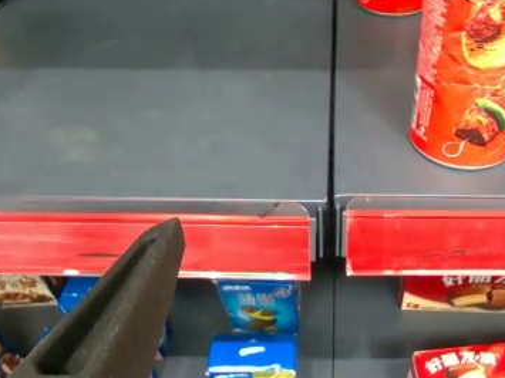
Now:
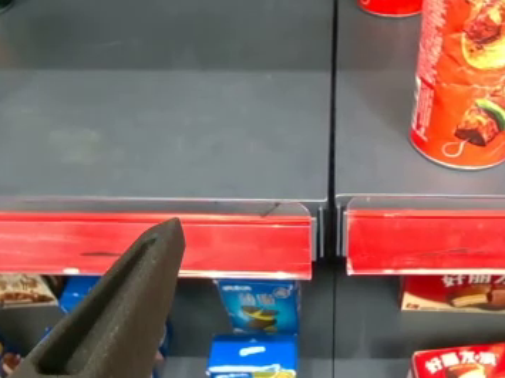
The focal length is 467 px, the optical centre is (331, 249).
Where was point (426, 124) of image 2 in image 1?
[425, 123]
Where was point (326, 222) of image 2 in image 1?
[325, 222]
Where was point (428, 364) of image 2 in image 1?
[428, 364]
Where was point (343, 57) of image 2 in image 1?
[343, 56]
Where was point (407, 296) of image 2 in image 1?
[407, 296]
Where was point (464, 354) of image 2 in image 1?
[464, 354]
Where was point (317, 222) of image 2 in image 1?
[317, 222]
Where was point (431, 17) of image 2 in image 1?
[431, 16]
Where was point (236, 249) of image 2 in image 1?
[235, 249]
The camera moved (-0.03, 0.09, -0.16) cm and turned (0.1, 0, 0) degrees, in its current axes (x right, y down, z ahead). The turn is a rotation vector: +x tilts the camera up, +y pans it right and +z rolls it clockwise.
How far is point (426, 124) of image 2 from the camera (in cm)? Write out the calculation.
In image 1: (425, 123)
Lens distortion: small
With the camera's turn undone = (425, 123) rotated by (-0.1, 0, 0) degrees = (425, 124)
Shift in x = 425 - 426 = -1 px, too small to triangulate
Depth: about 27.2 cm
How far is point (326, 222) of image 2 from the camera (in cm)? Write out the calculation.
In image 1: (325, 222)
Lens distortion: small
With the camera's turn undone = (325, 222) rotated by (-0.1, 0, 0) degrees = (325, 223)
Shift in x = 325 - 326 = -1 px, too small to triangulate
Depth: about 27.4 cm
